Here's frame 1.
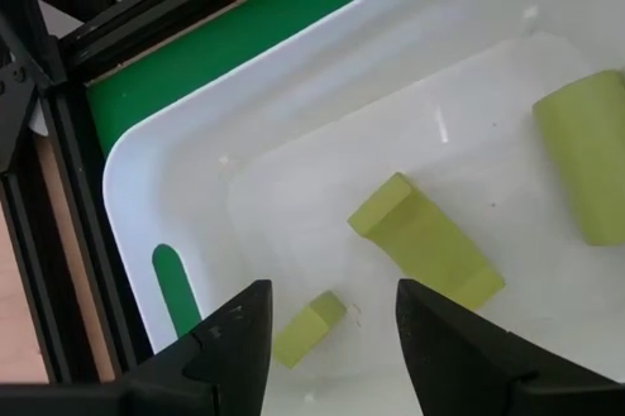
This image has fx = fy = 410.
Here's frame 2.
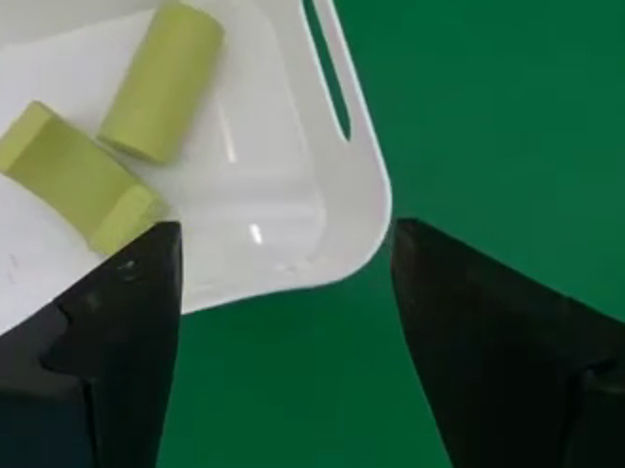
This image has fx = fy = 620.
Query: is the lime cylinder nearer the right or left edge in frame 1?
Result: Right
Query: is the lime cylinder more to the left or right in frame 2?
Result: Left
